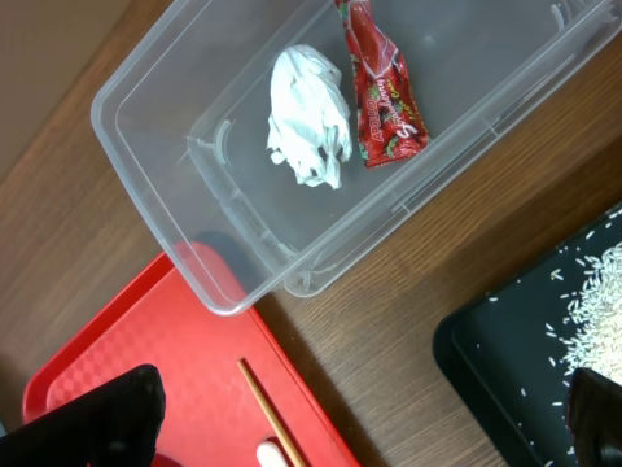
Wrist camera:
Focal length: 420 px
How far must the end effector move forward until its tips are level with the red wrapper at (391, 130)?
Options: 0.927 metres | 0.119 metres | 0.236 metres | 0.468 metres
0.236 metres
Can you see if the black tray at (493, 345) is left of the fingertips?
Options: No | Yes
No
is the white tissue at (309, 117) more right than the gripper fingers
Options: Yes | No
No
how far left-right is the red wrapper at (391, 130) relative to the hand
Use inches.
Right 0.7 inches
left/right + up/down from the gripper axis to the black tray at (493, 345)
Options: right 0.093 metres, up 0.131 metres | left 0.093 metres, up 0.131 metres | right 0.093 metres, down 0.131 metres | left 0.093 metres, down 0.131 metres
right 0.093 metres, down 0.131 metres
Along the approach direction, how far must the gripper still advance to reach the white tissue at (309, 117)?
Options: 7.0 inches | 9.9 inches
9.9 inches
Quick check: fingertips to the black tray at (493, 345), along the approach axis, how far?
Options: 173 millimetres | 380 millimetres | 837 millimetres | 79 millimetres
173 millimetres
